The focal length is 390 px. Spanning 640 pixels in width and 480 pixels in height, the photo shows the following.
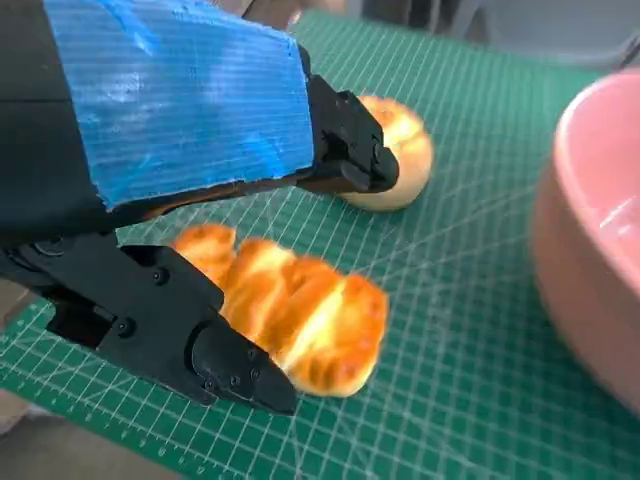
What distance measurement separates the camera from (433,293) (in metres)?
0.219

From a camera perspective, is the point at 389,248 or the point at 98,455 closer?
the point at 98,455

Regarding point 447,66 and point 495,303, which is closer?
point 495,303

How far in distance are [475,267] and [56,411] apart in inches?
8.84

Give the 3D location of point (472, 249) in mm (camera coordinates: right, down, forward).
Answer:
(94, 4, 238)

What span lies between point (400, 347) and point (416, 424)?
3.7cm

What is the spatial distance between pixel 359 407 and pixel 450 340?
0.060m

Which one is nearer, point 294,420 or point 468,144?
point 294,420

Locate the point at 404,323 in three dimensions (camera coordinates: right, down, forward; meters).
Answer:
(0.045, 0.043, 0.207)

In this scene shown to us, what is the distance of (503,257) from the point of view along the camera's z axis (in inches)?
9.28

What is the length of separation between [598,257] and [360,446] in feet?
0.394

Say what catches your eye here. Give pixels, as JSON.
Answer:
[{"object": "glossy ridged loaf", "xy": [295, 319]}]

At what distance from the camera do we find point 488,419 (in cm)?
18.0

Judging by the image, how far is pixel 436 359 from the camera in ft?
0.642

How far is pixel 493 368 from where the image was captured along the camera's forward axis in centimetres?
19.4

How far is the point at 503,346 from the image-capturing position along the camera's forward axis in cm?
20.2

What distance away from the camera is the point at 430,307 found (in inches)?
8.38

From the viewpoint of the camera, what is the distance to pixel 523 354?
0.655 feet
